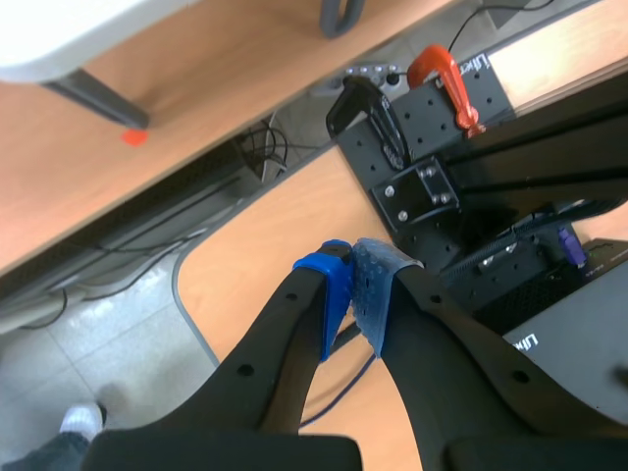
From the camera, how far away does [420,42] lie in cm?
113.7

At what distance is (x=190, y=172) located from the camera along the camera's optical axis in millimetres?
573

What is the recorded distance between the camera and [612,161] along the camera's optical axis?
205mm

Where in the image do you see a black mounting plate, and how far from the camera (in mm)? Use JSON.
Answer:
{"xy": [423, 148], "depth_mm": 417}

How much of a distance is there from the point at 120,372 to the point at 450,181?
1.154 metres

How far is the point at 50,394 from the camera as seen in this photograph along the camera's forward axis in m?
1.130

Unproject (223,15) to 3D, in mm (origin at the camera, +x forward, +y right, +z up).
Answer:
(417, -102, 249)

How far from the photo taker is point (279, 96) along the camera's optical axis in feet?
1.411

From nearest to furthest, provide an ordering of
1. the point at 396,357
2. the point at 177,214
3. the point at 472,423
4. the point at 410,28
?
the point at 472,423 → the point at 396,357 → the point at 410,28 → the point at 177,214

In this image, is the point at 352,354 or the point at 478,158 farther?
the point at 352,354

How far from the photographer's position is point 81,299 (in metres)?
1.108

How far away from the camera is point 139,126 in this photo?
1.297ft

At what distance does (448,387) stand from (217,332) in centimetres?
38.0

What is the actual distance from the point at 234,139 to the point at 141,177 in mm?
174

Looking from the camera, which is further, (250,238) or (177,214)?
(177,214)

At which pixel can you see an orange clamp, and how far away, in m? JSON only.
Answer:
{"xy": [446, 78], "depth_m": 0.406}

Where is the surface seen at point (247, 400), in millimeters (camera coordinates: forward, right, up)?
(62, -11, -26)

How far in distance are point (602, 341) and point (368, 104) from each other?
0.328m

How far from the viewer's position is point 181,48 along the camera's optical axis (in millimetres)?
416
